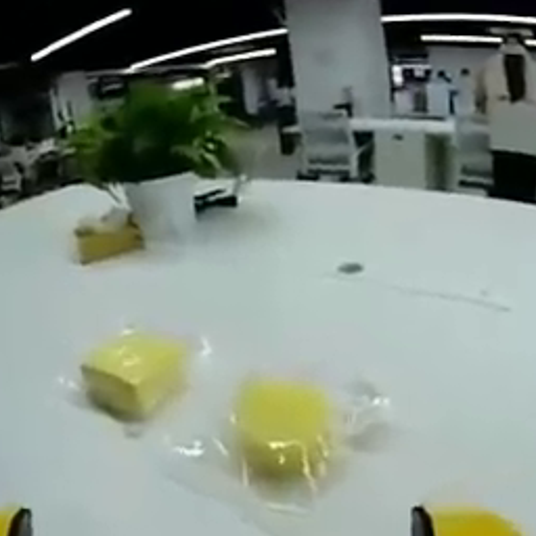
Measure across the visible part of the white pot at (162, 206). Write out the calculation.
Real size: about 12.6 cm
Opposite edges: (134, 216), (193, 204)
Size in the image = sqrt((193 - 134)^2 + (216 - 204)^2) = 60 px
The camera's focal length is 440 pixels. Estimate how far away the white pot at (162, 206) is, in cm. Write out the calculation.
Depth = focal length * real size / size in the image = 440 * 12.6 / 60 = 92.4 cm
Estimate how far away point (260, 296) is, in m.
0.601
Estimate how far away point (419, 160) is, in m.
2.719
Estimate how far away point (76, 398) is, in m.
0.442
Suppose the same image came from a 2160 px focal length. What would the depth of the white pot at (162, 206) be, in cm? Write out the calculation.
Depth = focal length * real size / size in the image = 2160 * 12.6 / 60 = 453.6 cm
